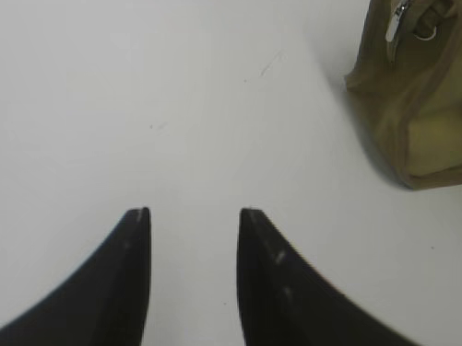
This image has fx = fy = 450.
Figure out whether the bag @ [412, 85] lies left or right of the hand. Right
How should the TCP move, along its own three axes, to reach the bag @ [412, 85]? Right 0.196 m, down 0.039 m and forward 0.288 m
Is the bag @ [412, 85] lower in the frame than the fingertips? No
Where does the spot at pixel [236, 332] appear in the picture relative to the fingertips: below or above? Below
